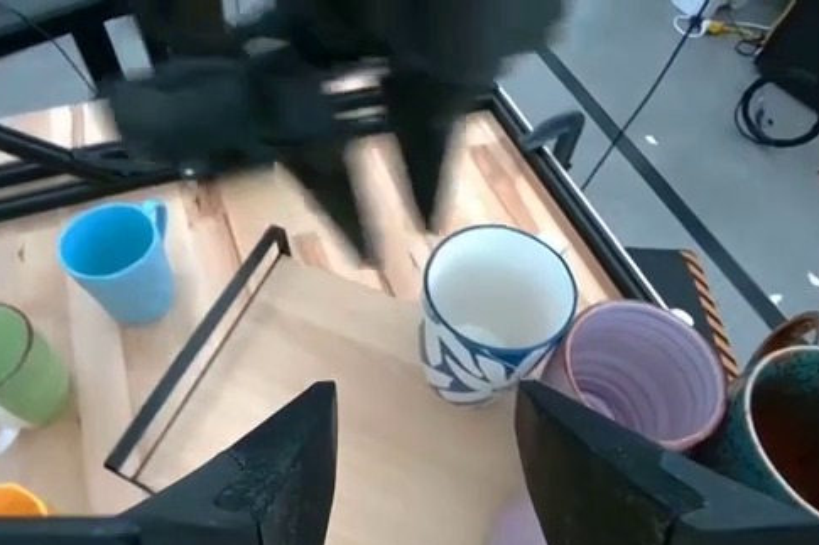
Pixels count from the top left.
Q1. After a horizontal flip of the picture, would the dark mug seen at x=816, y=414 sit further to the right or left than the lilac mug seen at x=639, y=372?
A1. left

Q2. From which side should air be blown at the dark mug seen at x=816, y=414 to move it toward the photo's middle, left or right?
A2. right

Q3. If the white mug seen at x=490, y=316 had been mistakenly moved to exactly where the lilac mug seen at x=639, y=372 is, which way would it need to go back in the image, right or left?
A3. left

